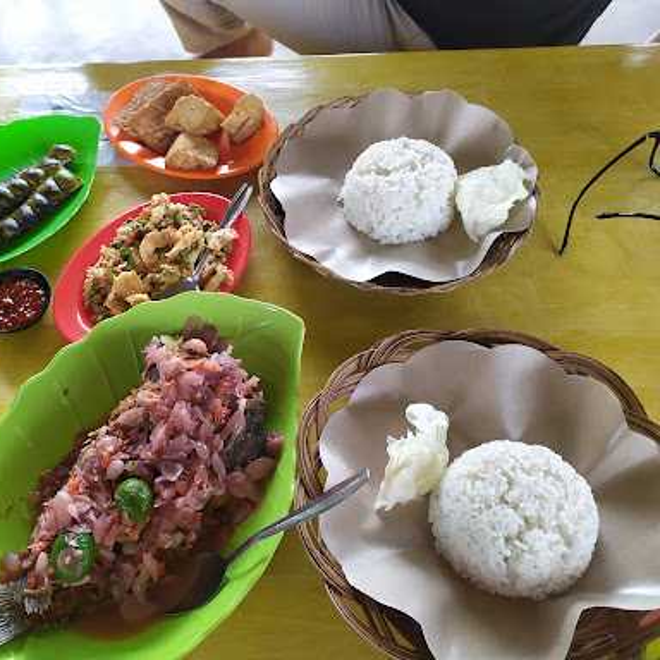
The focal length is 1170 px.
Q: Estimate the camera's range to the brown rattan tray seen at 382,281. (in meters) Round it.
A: 0.97
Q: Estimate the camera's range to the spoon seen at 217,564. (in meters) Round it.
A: 0.81
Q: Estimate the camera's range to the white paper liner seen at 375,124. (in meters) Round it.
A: 1.05
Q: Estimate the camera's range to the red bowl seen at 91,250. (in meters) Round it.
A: 1.04
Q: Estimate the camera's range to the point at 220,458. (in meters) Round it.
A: 0.83
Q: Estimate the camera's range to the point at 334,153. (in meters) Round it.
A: 1.05
